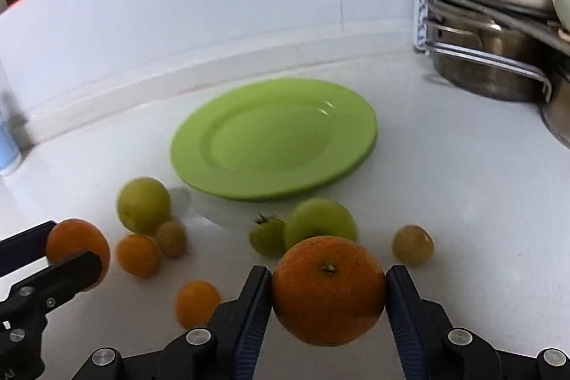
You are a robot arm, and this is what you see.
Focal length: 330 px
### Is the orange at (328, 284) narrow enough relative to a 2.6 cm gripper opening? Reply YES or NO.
NO

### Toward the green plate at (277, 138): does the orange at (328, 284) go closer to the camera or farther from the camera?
farther

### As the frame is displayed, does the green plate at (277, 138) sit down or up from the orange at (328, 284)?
up

